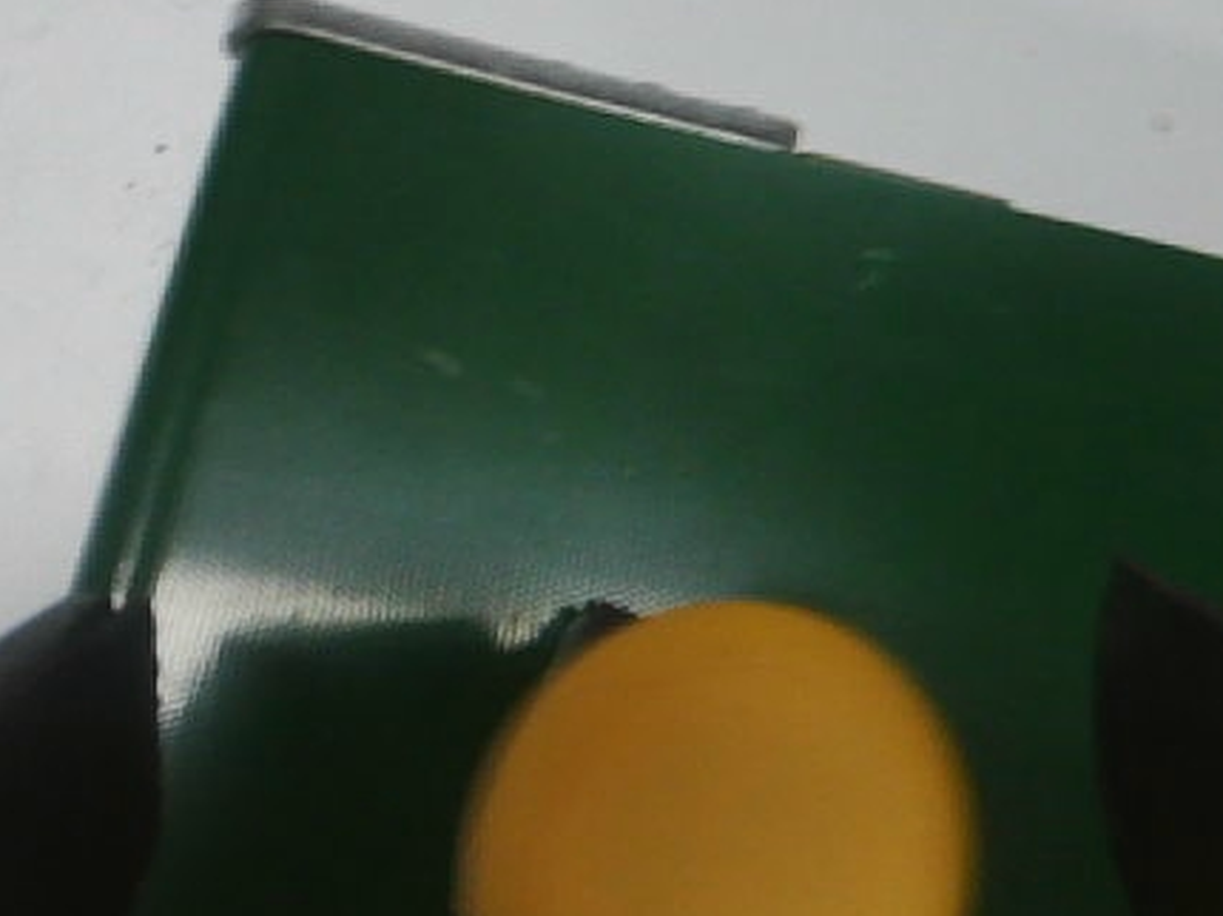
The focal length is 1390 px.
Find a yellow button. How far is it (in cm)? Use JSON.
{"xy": [721, 851], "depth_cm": 11.2}
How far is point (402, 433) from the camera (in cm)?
18.2
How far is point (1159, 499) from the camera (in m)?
0.193
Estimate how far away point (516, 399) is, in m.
0.185
